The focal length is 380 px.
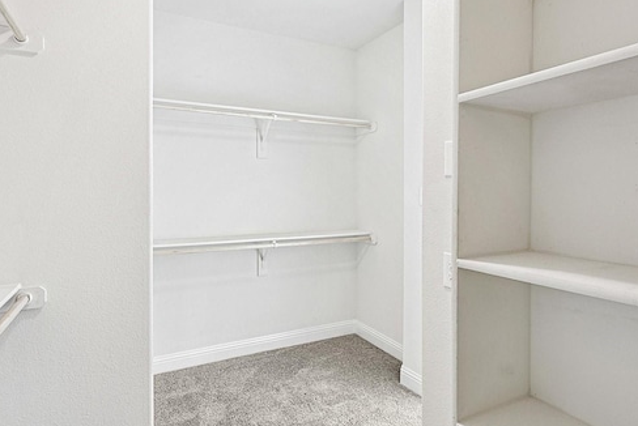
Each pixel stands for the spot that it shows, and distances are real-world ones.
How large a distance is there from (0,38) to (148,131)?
1.74 ft

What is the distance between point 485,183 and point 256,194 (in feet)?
7.34

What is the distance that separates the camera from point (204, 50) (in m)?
2.77

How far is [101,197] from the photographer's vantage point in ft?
4.83

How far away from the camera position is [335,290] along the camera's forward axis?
11.0 feet

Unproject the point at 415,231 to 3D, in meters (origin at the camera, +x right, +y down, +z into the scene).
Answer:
(0.63, 0.12, 2.45)

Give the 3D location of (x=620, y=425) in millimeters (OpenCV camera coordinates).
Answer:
(706, 494, 892)

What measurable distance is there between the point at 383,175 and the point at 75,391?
231 cm

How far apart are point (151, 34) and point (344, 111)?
197 centimetres

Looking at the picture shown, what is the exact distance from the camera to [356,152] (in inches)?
132

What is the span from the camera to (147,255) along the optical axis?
1.56 metres

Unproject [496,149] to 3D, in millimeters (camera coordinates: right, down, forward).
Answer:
(472, -170, 982)

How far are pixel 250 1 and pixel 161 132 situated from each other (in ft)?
3.54

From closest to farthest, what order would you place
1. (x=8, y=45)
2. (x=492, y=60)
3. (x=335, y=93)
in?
(x=492, y=60), (x=8, y=45), (x=335, y=93)

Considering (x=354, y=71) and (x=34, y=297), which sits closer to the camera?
(x=34, y=297)

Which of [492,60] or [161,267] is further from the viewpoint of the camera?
[161,267]

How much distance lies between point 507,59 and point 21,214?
1.66 m

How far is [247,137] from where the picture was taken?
2931 mm

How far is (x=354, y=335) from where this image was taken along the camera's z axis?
3.39 m

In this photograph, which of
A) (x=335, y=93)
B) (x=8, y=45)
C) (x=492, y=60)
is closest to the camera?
(x=492, y=60)

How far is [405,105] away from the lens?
8.13 ft

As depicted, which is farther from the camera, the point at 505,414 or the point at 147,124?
the point at 147,124

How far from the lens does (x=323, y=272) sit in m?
3.28
